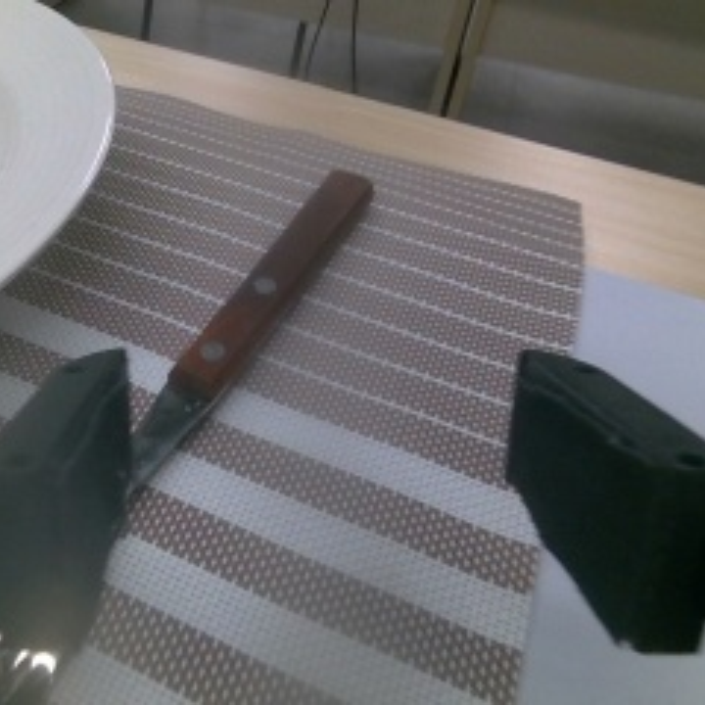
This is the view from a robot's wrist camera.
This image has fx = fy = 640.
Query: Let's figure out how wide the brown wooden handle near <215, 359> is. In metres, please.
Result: 0.014m
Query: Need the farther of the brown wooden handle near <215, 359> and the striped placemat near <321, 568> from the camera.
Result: the brown wooden handle
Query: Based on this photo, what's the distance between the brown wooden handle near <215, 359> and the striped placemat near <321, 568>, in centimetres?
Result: 5.4cm
